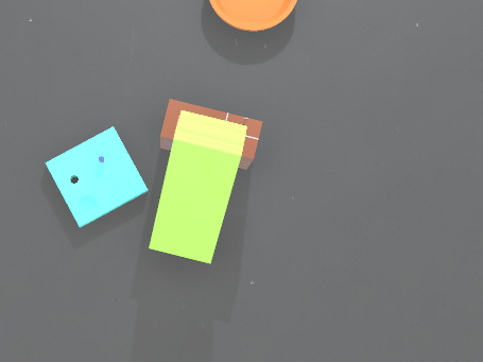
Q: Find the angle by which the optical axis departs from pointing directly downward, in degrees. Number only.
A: 8
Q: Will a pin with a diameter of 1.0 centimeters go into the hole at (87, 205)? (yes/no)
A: Yes.
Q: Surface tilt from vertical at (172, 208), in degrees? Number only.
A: 42
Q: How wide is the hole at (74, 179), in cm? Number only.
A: 0.7
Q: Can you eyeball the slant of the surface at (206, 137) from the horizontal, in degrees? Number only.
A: 42
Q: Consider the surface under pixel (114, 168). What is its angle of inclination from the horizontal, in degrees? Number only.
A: 0
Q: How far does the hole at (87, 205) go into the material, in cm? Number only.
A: 0.3
